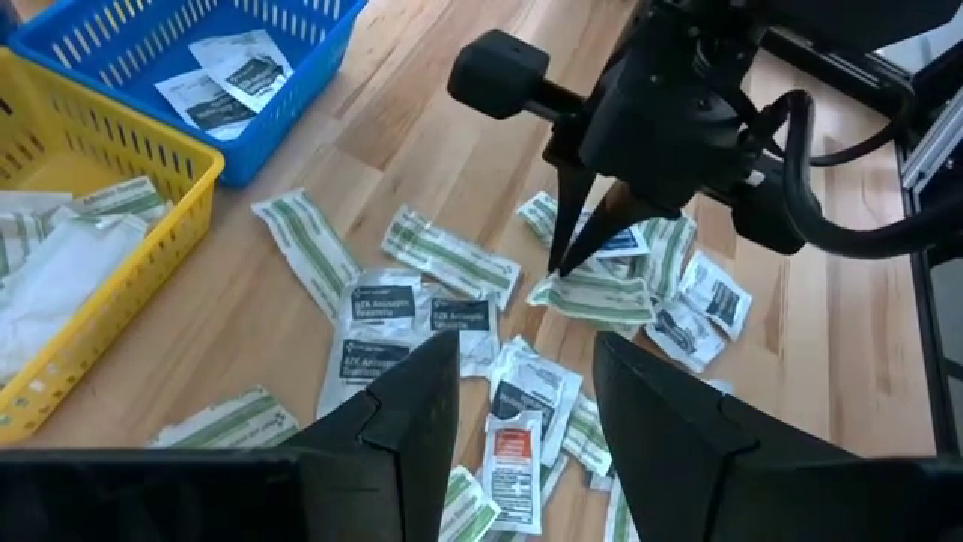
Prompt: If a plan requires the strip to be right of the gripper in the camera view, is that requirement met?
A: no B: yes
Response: A

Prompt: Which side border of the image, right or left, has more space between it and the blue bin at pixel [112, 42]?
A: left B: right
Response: B

